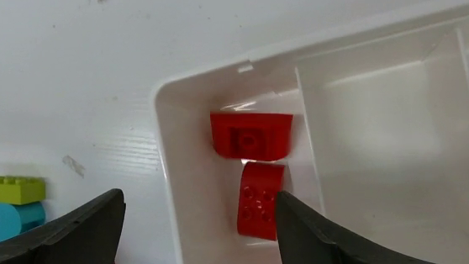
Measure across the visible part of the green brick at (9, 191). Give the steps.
True span ~ 2.7 cm
Opposite edges: (9, 202), (10, 176)
Span in pixels = sqrt((10 - 9)**2 + (202 - 176)**2) = 26 px
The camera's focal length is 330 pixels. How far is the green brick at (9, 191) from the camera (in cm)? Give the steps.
Depth = focal length * true span / span in pixels = 330 * 2.7 / 26 = 34.3 cm
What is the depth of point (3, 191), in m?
0.328
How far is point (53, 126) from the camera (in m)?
0.344
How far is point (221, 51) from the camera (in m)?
0.284
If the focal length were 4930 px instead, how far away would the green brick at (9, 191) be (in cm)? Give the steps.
Depth = focal length * true span / span in pixels = 4930 * 2.7 / 26 = 512.0 cm
